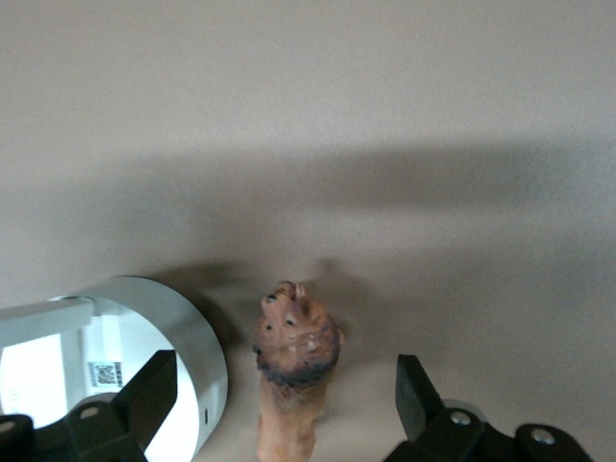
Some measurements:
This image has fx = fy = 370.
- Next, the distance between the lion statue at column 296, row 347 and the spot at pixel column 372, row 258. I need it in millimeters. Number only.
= 78
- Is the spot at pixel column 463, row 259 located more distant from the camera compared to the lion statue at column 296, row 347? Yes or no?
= Yes.
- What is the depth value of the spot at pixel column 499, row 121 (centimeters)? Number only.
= 17.4
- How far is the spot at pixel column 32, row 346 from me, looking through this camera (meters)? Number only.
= 0.193
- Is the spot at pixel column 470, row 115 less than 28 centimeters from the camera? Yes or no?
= Yes.
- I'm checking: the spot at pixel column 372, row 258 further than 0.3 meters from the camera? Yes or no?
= No.
